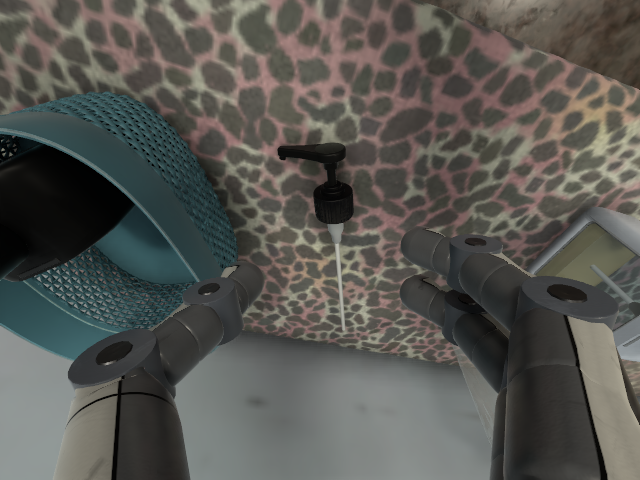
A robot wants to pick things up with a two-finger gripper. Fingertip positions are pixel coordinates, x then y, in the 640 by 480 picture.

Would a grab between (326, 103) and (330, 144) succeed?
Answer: No

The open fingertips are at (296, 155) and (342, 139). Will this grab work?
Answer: No

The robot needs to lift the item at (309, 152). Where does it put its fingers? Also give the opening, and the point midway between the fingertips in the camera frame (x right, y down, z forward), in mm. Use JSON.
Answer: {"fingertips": [[307, 129], [313, 166]], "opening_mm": 30, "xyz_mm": [-7, -72, 227]}

